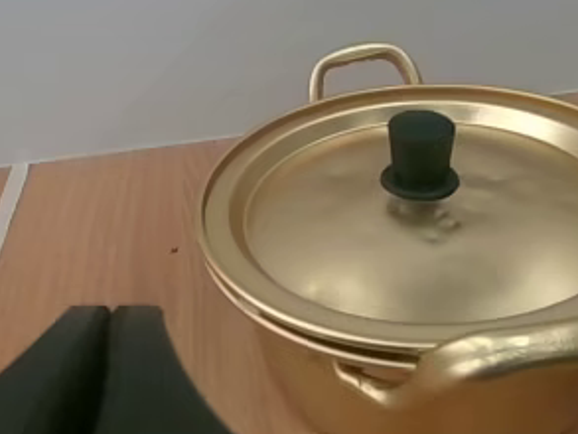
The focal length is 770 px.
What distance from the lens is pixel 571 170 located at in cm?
30.1

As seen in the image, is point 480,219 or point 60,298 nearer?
point 480,219

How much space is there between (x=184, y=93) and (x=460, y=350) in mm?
317

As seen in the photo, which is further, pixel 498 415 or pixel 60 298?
pixel 60 298

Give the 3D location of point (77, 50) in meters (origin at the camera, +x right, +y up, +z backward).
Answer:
(-0.129, 0.102, -0.452)

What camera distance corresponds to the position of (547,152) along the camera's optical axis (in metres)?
0.32

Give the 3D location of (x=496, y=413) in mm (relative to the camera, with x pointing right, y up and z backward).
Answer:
(61, -58, -246)

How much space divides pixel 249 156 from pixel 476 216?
0.10 metres

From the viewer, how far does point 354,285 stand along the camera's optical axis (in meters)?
0.25

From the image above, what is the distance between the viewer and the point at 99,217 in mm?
426

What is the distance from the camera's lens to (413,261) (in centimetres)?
25.5

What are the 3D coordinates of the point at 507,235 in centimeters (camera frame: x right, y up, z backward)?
(7.0, -0.5, -26.2)

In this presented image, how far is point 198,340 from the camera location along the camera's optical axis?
338 millimetres

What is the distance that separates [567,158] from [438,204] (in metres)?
0.07

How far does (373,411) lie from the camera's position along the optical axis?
24.9cm

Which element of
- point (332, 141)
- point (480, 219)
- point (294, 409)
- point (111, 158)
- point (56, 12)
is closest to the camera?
point (480, 219)

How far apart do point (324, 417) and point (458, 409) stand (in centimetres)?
5.1

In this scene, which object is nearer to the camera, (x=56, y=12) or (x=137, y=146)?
(x=56, y=12)

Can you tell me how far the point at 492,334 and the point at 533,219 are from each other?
0.08 meters

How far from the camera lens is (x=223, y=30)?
0.46 m

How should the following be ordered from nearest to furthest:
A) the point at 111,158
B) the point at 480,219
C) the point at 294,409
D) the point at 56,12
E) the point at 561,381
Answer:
1. the point at 561,381
2. the point at 480,219
3. the point at 294,409
4. the point at 56,12
5. the point at 111,158

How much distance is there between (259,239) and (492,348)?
0.347ft

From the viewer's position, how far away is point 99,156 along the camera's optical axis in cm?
48.6
